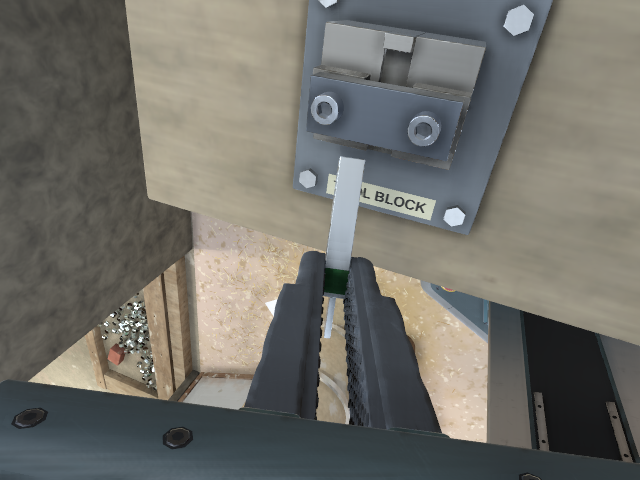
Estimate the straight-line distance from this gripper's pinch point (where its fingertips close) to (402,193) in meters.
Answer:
0.082

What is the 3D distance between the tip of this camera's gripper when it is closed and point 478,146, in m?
0.110

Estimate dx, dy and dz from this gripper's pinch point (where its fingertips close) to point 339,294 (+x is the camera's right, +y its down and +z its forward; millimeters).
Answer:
(2, 8, -10)

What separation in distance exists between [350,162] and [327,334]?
83mm

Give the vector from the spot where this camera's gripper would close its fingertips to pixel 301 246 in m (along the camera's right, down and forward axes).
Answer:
(-0.070, 0.004, 1.191)

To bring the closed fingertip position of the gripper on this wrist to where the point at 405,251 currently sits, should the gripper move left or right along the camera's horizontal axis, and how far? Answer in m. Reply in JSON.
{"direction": "right", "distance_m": 0.052}

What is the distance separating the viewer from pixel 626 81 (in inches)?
7.94

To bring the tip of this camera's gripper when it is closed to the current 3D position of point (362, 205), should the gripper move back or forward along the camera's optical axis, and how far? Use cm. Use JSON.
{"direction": "forward", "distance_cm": 6.4}

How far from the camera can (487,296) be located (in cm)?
28.2

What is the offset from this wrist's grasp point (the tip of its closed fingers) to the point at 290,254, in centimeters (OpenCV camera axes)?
(-11.0, 3.2, 122.4)

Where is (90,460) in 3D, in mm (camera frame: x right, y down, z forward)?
(-34, 32, 61)

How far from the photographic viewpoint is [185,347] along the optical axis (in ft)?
6.001

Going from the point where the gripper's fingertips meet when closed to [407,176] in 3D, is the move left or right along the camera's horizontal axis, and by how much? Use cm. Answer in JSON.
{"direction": "right", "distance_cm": 4.6}

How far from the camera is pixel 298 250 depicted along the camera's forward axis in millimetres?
1411

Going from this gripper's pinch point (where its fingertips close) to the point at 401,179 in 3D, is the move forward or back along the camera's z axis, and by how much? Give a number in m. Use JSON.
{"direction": "forward", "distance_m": 0.047}

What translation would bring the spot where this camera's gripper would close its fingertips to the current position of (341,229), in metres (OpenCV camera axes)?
(0.003, -0.023, -0.012)

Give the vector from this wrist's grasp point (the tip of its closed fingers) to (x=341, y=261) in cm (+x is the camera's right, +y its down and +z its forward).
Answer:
(0.3, -0.8, -1.1)

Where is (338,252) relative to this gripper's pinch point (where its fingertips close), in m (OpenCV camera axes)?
(0.001, -0.012, -0.011)
